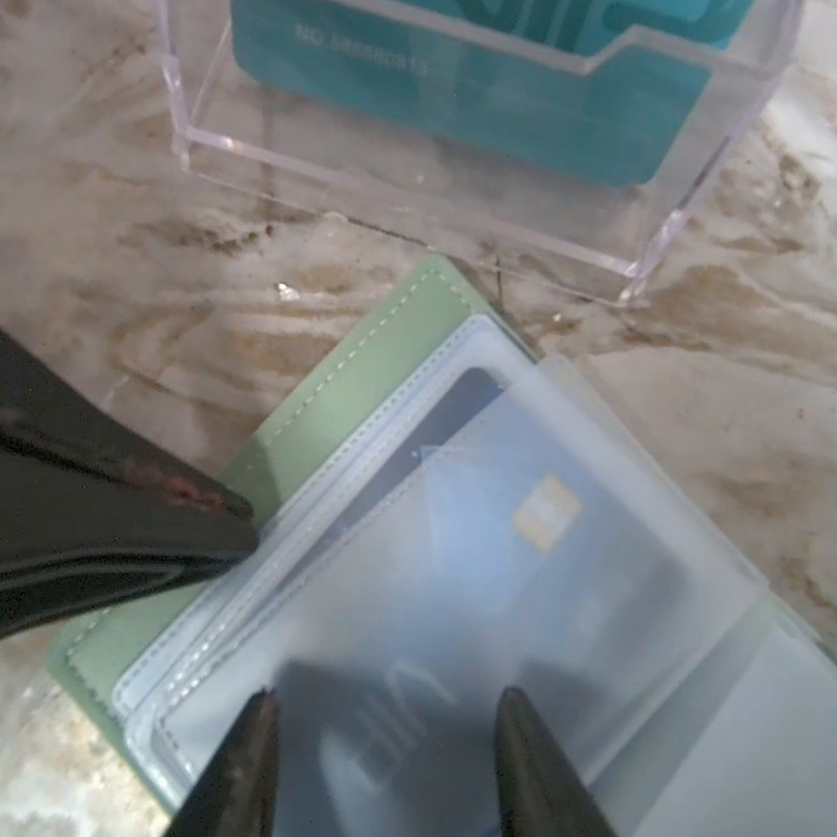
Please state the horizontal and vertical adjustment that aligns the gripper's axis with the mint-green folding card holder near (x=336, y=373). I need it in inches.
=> left 0.4, then up 1.6
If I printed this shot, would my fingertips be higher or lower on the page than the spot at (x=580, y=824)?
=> higher
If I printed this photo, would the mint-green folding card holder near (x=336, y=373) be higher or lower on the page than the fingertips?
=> higher
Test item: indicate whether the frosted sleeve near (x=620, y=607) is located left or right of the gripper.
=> right
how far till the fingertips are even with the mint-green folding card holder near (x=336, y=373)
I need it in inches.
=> 1.6
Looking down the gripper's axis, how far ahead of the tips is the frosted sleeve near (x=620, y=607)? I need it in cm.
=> 1.1
